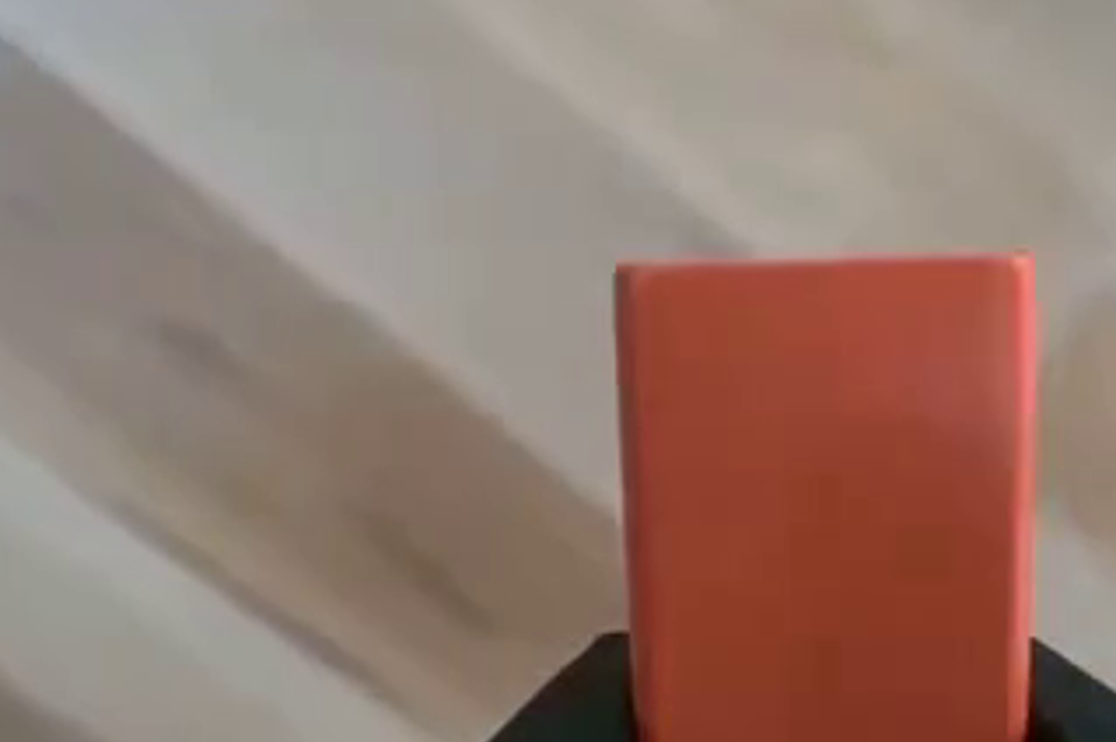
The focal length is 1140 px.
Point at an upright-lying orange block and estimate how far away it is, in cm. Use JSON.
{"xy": [823, 376], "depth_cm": 7.7}
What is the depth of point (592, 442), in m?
0.173
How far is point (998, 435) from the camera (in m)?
0.077
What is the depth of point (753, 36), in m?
0.174
